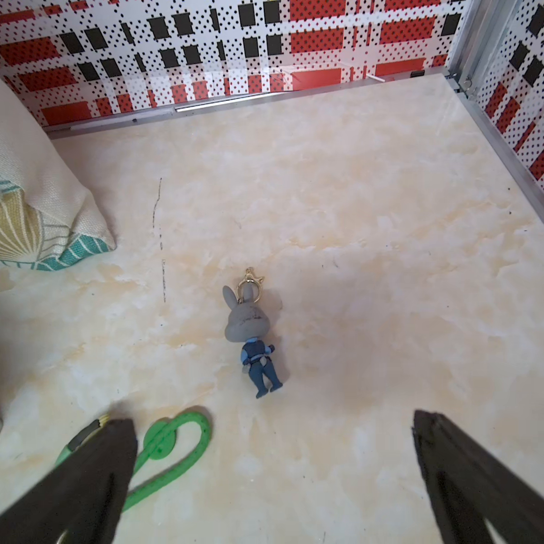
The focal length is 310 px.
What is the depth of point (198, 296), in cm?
27.5
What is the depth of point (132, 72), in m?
0.422
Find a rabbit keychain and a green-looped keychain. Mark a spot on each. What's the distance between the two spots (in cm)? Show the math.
Rabbit keychain: at (247, 320), depth ≈ 22.7 cm
Green-looped keychain: at (159, 440), depth ≈ 21.6 cm
Gap in the image plane ≈ 10.0 cm
Depth gap = 22.7 - 21.6 = 1.1 cm
Total distance = √(gap in the image plane² + depth gap²) = √(10.0² + 1.1²) = 10.1 cm
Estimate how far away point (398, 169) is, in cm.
32.7
